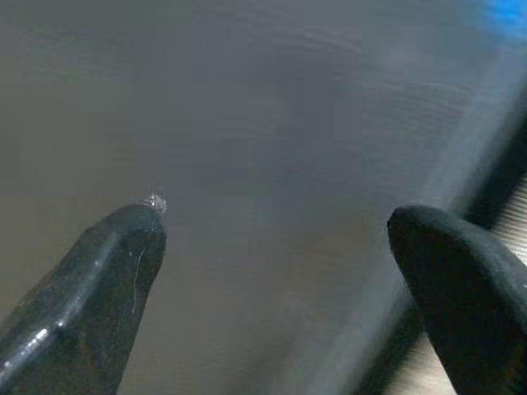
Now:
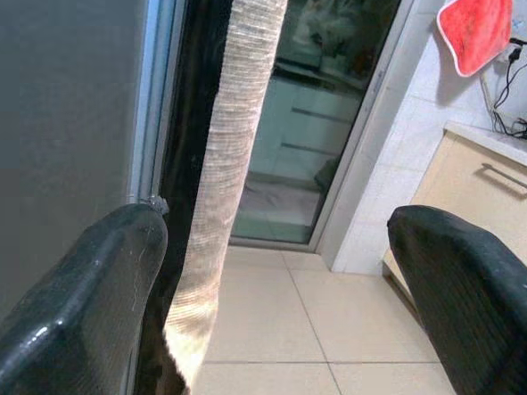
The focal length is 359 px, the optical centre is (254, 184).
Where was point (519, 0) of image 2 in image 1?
out of view
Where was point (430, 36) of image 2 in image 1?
out of view
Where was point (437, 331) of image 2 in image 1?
on the gripper
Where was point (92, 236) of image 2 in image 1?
on the gripper
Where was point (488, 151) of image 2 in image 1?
out of view
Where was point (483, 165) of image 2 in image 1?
out of view
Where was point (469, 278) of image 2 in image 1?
on the gripper
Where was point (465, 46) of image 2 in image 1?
out of view
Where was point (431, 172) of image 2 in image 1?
out of view
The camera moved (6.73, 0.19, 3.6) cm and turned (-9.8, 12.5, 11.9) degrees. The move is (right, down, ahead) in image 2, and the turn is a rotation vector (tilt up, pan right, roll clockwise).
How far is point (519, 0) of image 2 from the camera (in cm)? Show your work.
Match in image 1: out of view, so can't triangulate
Depth ≈ 105.3 cm
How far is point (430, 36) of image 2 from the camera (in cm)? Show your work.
Match in image 1: out of view, so can't triangulate
Depth ≈ 107.9 cm
